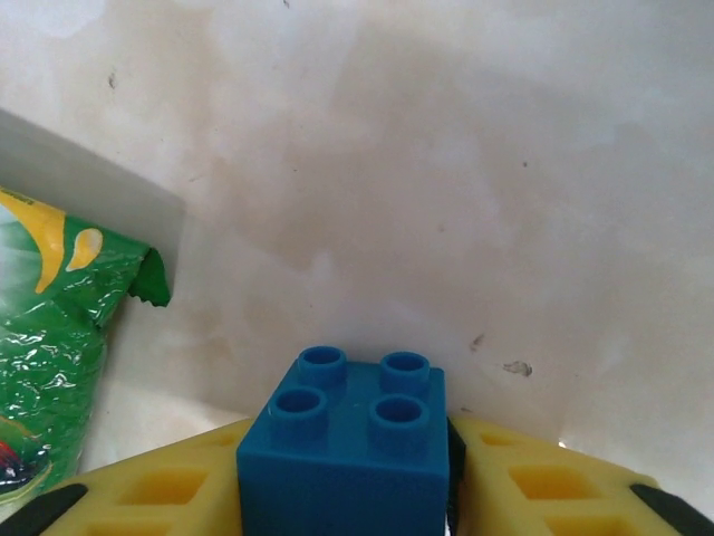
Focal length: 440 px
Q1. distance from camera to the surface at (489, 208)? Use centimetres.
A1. about 8.0 centimetres

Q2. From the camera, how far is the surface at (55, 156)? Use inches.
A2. about 3.7 inches

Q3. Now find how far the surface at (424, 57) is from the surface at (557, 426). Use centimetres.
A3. about 7.6 centimetres

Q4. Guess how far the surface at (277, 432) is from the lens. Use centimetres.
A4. about 6.9 centimetres

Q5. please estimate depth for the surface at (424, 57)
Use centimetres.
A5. about 7.6 centimetres

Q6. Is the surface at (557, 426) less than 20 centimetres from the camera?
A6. yes

